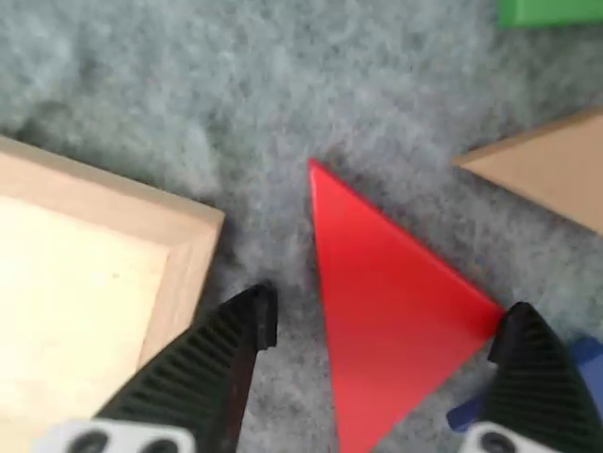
[request] Let me know the depth of the red triangle at (377, 255). Write numbers in words.
[reply] ten centimetres
[request] More than 4.3 centimetres between the camera and the tan triangle at (550, 175)? Reply YES or NO.
[reply] YES
[request] Is pixel (435, 291) less than 5 centimetres away from where the picture was taken? Reply YES or NO.
[reply] NO
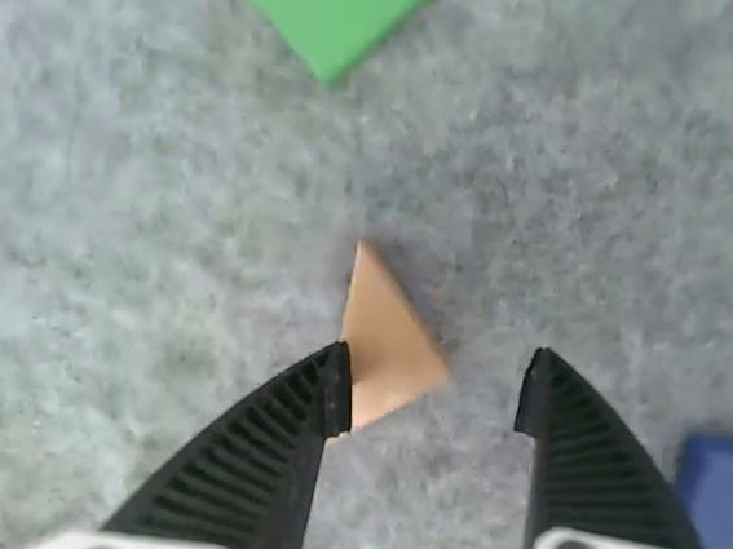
[request] Let me know the depth of the small tan triangle at (384, 350). Write numbers in words.
[reply] twelve centimetres
[request] More than 7 centimetres between the camera and pixel (714, 88)? Reply YES or NO.
[reply] YES
[request] Is pixel (325, 144) less than 8 centimetres away from where the picture was taken? Reply YES or NO.
[reply] NO
